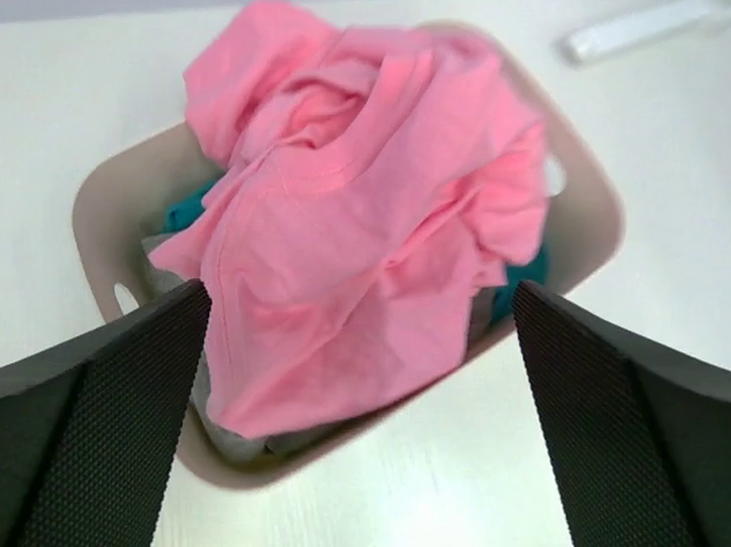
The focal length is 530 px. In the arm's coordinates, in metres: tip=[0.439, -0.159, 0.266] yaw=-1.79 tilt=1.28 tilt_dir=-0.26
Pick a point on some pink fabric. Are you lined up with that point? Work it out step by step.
Pink fabric: pixel (380, 195)
Going straight down, the gripper lands at: (333, 366)
Error right in the picture ≈ 0.016 m
Error up in the picture ≈ 0.068 m
Picture right, in the arm's axes = (cos(yaw), sin(yaw)) = (cos(-1.79), sin(-1.79)) = (-0.217, -0.976)
Picture up, in the arm's axes = (-sin(yaw), cos(yaw)) = (0.976, -0.217)
Move = error right × picture right + error up × picture up = 0.016 × (-0.217, -0.976) + 0.068 × (0.976, -0.217) = (0.063, -0.030) m
New position = tip + move = (0.439, -0.159) + (0.063, -0.030) = (0.502, -0.189) m
Distance to move = √(0.063² + (-0.030)²) = 0.070 m
Lined up (within 0.02 m)? 0.070 ≥ 0.02, so no
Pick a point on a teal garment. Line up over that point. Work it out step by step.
Teal garment: pixel (184, 212)
Going straight down, the gripper lands at: (333, 366)
Error right in the picture ≈ -0.096 m
Error up in the picture ≈ 0.100 m
Picture right, in the arm's axes = (cos(yaw), sin(yaw)) = (cos(-1.79), sin(-1.79)) = (-0.217, -0.976)
Picture up, in the arm's axes = (-sin(yaw), cos(yaw)) = (0.976, -0.217)
Move = error right × picture right + error up × picture up = -0.096 × (-0.217, -0.976) + 0.100 × (0.976, -0.217) = (0.118, 0.072) m
New position = tip + move = (0.439, -0.159) + (0.118, 0.072) = (0.557, -0.087) m
Distance to move = √(0.118² + 0.072²) = 0.138 m
Lined up before moving (within 0.02 m)? 0.138 ≥ 0.02, so no
